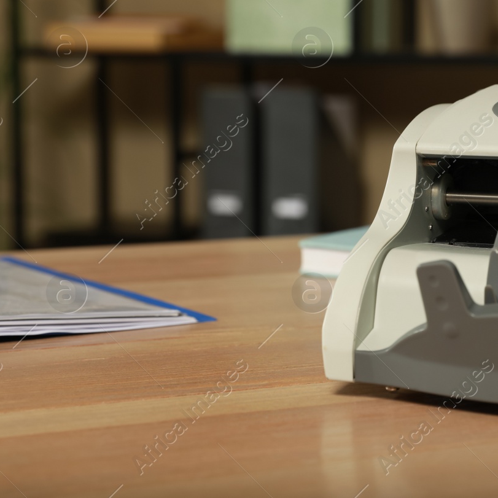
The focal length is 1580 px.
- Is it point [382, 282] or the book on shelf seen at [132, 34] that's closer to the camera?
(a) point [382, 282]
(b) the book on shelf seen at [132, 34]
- a
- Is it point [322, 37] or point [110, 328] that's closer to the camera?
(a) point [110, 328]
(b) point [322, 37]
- a
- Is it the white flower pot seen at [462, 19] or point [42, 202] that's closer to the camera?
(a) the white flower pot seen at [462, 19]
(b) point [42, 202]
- a
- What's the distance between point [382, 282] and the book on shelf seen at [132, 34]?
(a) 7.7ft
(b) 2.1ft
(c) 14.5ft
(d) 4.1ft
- d
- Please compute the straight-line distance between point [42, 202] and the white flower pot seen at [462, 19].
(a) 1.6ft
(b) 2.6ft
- b
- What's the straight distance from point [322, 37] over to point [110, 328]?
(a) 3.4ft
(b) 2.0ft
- a
